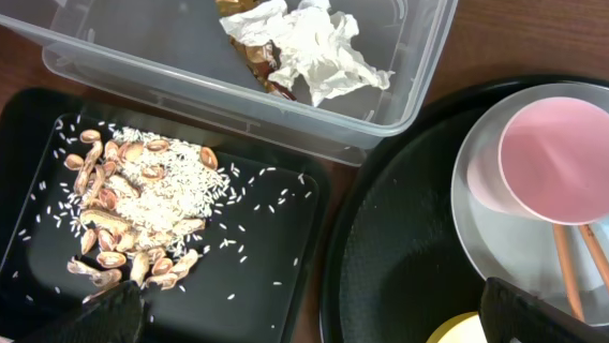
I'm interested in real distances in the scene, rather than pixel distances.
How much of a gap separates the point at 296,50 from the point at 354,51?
4.6cm

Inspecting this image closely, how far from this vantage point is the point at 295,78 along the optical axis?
0.297 meters

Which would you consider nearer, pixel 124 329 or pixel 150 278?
pixel 124 329

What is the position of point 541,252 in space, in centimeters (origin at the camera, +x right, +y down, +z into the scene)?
(19.3, 6.6, 27.4)

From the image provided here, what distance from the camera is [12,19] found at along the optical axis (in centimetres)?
22.7

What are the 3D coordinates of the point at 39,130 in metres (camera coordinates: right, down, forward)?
(-0.234, -0.036, 0.312)

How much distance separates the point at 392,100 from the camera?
300 millimetres

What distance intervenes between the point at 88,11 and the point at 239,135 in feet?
0.644

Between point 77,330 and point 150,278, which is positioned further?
point 150,278

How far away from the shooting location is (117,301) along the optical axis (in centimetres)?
8.4

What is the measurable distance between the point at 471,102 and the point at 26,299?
0.411m

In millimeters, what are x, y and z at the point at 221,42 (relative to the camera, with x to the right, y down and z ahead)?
(-77, -119, 324)

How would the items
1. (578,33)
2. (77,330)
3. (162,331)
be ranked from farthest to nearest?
(578,33) → (162,331) → (77,330)

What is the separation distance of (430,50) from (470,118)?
0.118m

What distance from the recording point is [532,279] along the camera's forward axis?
27.1 cm

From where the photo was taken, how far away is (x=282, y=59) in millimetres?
283

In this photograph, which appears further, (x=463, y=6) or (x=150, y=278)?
(x=463, y=6)

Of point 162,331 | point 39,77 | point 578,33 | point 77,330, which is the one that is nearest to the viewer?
point 77,330

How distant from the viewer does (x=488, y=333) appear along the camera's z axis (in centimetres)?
9.0

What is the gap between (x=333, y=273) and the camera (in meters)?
0.276

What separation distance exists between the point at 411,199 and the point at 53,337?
0.263m

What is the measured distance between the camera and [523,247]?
0.906 feet

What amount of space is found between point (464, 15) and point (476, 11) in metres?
0.012
